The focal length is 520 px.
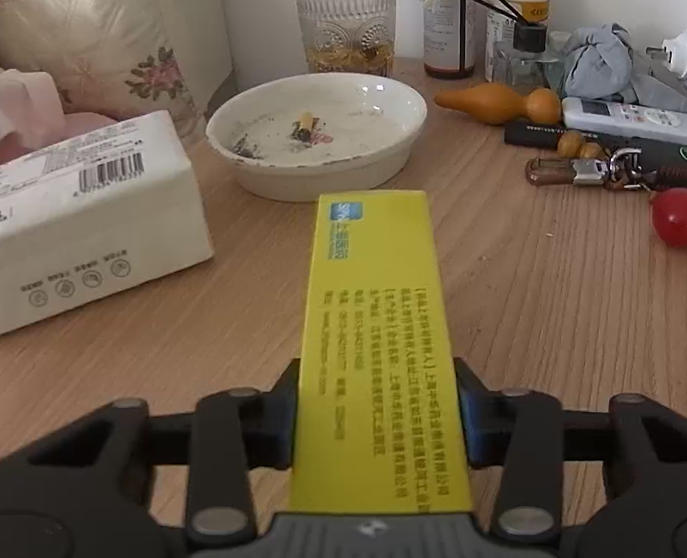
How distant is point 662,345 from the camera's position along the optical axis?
18.3 centimetres

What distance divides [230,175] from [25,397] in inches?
6.99

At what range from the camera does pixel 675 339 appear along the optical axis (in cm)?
18.4

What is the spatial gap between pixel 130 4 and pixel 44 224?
30.2 cm

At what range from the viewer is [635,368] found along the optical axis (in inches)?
7.02

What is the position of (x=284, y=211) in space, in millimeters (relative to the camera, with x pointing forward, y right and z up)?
(274, -31, 35)

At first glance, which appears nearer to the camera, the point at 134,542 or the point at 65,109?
the point at 134,542

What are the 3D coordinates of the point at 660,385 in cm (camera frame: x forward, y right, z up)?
(17.0, 11.9, -4.2)

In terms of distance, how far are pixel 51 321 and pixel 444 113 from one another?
281mm

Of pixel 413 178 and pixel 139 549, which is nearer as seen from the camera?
pixel 139 549

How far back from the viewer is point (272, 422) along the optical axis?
0.099 metres

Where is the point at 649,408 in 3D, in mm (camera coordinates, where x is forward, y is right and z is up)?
(81, 55, -24)

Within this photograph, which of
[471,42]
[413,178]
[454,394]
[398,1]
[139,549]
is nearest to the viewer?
[139,549]

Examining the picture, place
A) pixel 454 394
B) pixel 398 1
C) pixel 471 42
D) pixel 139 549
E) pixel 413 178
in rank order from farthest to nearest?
pixel 398 1, pixel 471 42, pixel 413 178, pixel 454 394, pixel 139 549

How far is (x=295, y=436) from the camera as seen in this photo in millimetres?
105

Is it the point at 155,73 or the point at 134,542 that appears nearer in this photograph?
the point at 134,542

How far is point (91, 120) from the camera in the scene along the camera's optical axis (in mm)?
441

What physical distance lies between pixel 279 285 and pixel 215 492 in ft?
0.553

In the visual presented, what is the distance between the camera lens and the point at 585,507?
13.9cm

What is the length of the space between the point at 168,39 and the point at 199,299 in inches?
12.58

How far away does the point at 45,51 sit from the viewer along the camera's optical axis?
0.438 meters

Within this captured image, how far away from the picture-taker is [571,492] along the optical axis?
0.476ft
